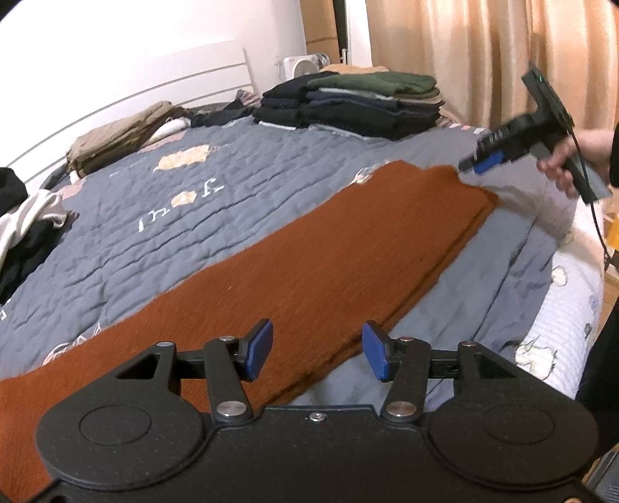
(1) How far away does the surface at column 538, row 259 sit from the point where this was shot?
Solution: Approx. 29.8 cm.
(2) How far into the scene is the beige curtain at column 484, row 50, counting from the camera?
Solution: Approx. 96.0 cm.
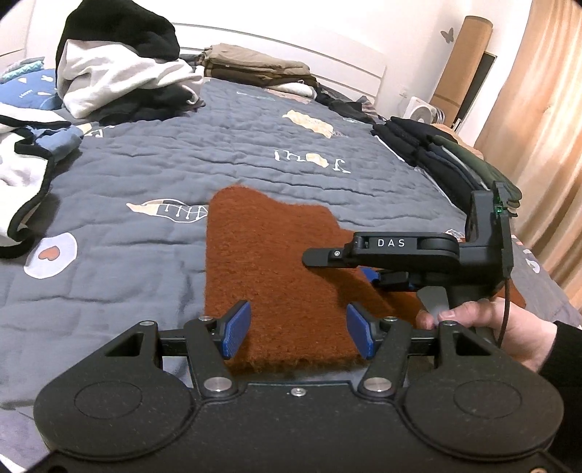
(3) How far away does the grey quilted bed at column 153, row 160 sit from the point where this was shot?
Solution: Approx. 38.9 cm.
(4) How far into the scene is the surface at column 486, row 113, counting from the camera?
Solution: Approx. 147.7 cm.
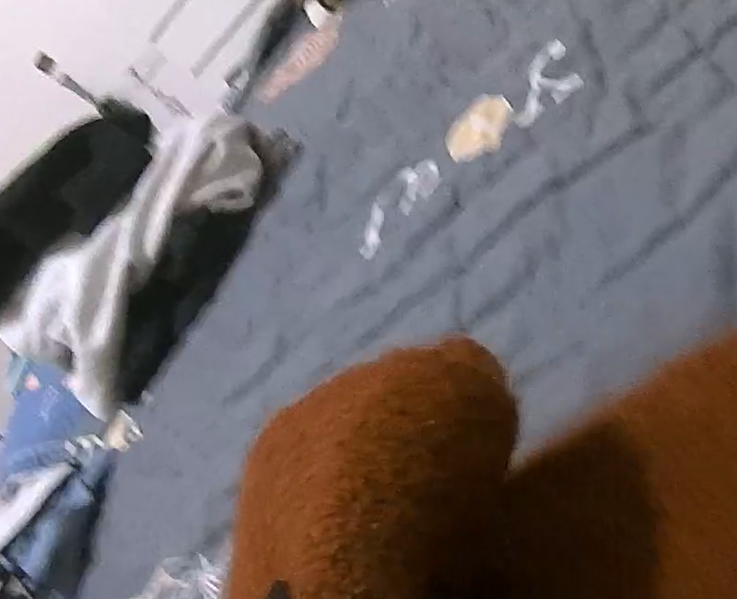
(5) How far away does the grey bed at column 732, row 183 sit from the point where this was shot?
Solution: Approx. 25.4 cm.
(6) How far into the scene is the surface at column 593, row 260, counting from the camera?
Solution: Approx. 30.2 cm.
